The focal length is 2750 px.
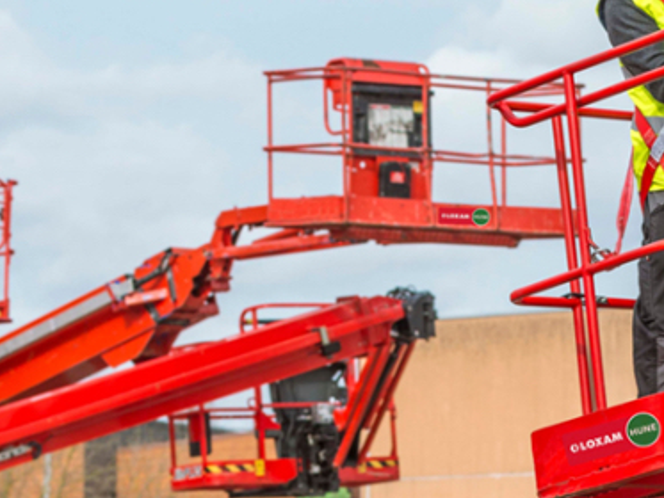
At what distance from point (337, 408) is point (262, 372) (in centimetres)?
314

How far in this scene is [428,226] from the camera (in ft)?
69.5

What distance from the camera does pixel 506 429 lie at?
2957 cm

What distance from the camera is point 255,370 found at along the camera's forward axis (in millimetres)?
21864

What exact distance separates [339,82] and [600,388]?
1280 centimetres

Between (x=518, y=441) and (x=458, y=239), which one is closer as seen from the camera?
(x=458, y=239)

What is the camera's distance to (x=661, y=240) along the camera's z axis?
9318 millimetres

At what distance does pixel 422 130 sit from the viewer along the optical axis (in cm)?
2236

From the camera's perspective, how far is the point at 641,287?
1006 centimetres

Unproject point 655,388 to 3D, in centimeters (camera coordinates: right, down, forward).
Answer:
(119, 51, 1009)

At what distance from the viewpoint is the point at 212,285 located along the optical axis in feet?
74.8

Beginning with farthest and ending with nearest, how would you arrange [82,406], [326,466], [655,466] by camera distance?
[326,466] > [82,406] > [655,466]

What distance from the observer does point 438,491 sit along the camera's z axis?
99.0 ft

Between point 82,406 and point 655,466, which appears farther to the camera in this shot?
point 82,406

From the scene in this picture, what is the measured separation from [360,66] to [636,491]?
1284 centimetres

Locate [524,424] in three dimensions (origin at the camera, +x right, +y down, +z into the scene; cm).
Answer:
(206, 188, 2940)

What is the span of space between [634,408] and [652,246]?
537 millimetres

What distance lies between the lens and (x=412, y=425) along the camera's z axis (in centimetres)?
3075

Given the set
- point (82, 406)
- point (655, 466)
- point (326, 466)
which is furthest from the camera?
point (326, 466)

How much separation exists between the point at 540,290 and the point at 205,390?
1153cm

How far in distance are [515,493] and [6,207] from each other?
6913 millimetres

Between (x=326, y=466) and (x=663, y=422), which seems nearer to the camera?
(x=663, y=422)

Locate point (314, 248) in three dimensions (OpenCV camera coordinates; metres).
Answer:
(-0.14, -0.01, 21.75)
